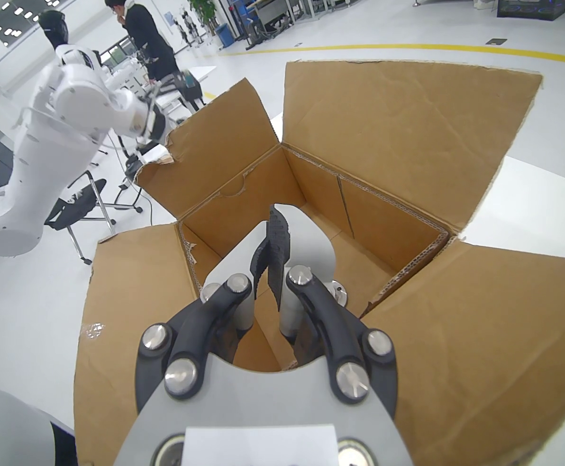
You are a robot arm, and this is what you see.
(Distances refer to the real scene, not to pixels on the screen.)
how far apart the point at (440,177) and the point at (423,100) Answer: approx. 65 millimeters
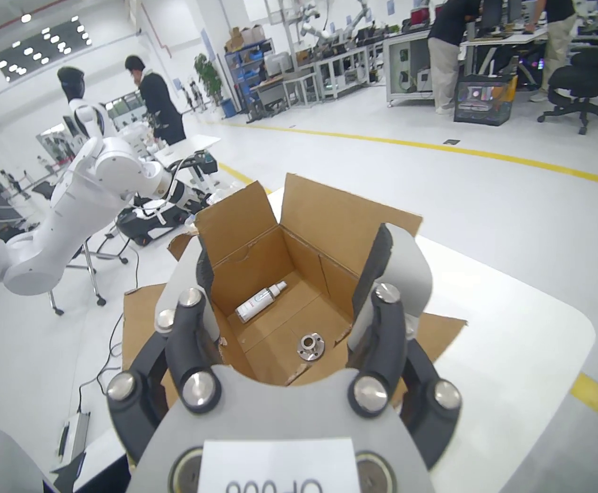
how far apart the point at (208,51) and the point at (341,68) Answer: approx. 3556 millimeters
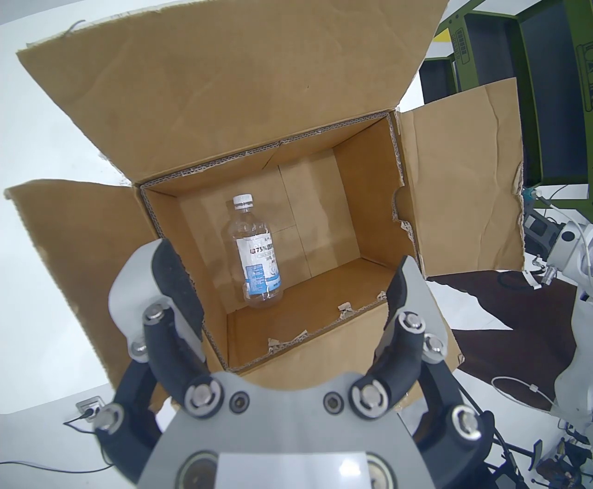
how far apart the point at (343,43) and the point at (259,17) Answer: approx. 74 millimeters
